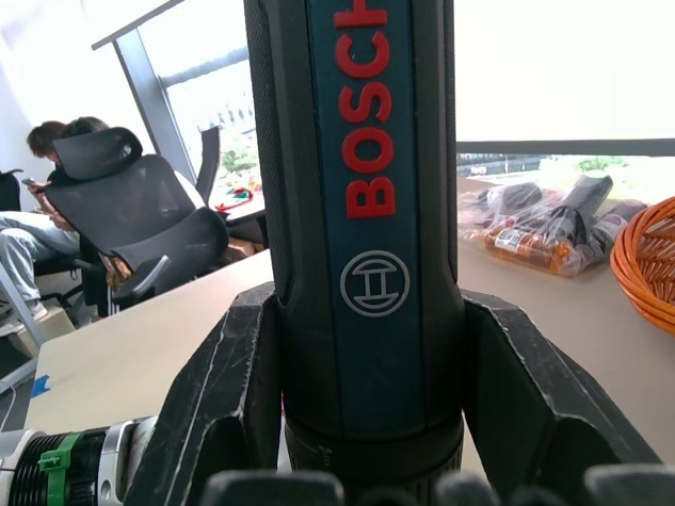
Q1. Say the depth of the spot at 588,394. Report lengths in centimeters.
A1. 5.8 centimeters

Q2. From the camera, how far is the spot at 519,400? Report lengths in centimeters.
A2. 6.2 centimeters

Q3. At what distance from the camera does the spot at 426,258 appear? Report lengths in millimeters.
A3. 69 millimeters

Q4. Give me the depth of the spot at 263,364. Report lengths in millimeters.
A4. 70 millimeters

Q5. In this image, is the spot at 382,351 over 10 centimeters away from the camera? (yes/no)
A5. no

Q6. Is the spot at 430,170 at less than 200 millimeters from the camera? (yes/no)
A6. yes

